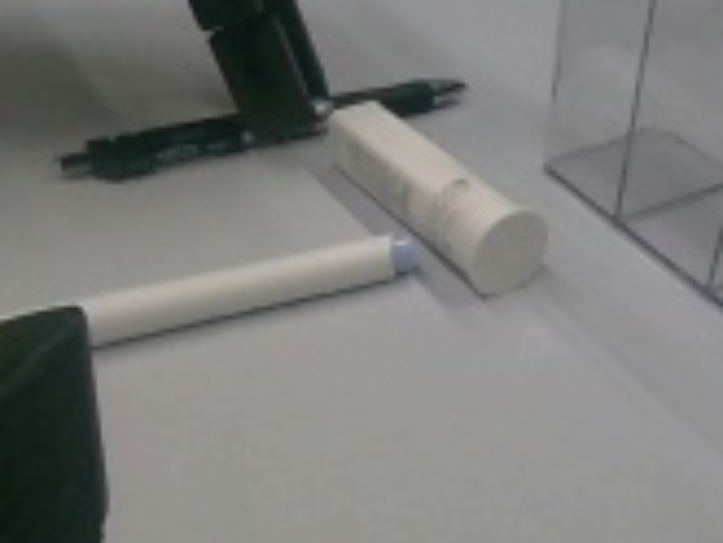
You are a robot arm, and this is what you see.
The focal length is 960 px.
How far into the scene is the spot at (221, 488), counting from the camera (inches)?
8.4 inches.
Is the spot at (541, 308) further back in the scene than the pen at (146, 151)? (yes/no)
No.
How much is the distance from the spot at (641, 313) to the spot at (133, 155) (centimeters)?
16.9 centimeters.
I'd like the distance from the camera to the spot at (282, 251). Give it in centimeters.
28.7 centimeters.
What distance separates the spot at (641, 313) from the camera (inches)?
10.4 inches.
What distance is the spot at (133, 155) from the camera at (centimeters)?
31.7 centimeters.
